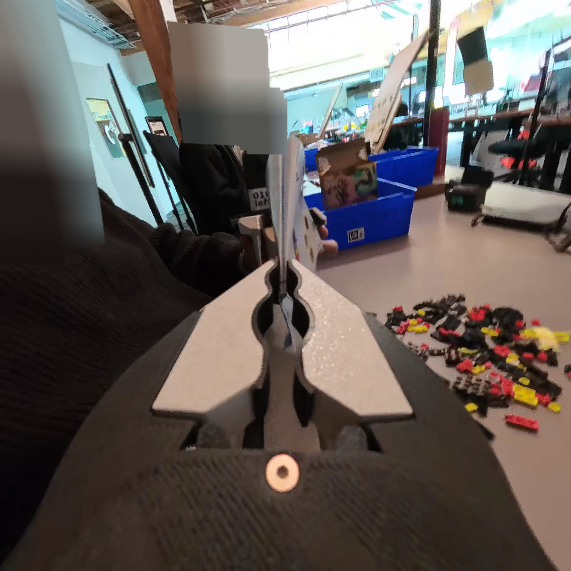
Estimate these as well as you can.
Q1. What distance separates the spot at pixel column 108, row 138 from the spot at pixel column 328, row 193?
1. 190.7 in 2. 90.1 in
A1. 1. 190.7 in

Q2. What distance separates the spot at pixel column 217, row 482 from the spot at pixel column 447, row 242?
1. 14.8 in 2. 25.9 in 3. 79.0 in 4. 45.2 in
A2. 2. 25.9 in

Q3. What distance separates the spot at pixel column 263, row 308 from the spot at pixel column 92, row 50?
1. 142.1 in 2. 244.3 in
A3. 2. 244.3 in

Q4. Camera-wise, the spot at pixel column 328, row 193 or the spot at pixel column 447, row 242, which is closer?
1. the spot at pixel column 447, row 242 2. the spot at pixel column 328, row 193
A4. 1. the spot at pixel column 447, row 242

Q5. what is distance of the spot at pixel column 263, row 308 to the camera
1. 2.0 in 2. 1.0 in 3. 4.0 in 4. 7.7 in
A5. 3. 4.0 in

Q6. How far does the camera sit from the spot at pixel column 62, row 367?
1. 7.9 in 2. 4.4 in
A6. 1. 7.9 in

Q7. Please report the distance between the lens and the spot at pixel column 92, row 50.
1. 341.6 in 2. 164.2 in
A7. 2. 164.2 in

Q8. Find the depth of the spot at pixel column 217, row 482.
1. 1.9 in 2. 8.1 in 3. 3.9 in 4. 0.9 in
A8. 1. 1.9 in

